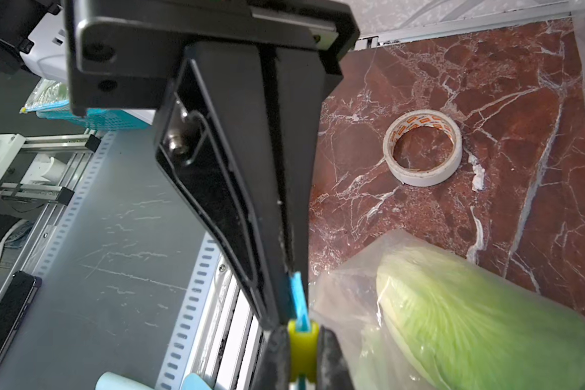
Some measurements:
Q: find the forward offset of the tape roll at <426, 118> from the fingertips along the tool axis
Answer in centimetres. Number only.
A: 35.5
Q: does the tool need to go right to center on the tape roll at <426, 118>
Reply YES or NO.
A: YES
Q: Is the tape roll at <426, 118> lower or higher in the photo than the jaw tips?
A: higher
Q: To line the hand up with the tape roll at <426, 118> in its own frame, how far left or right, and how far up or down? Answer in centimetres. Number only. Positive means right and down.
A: (16.3, 7.5)
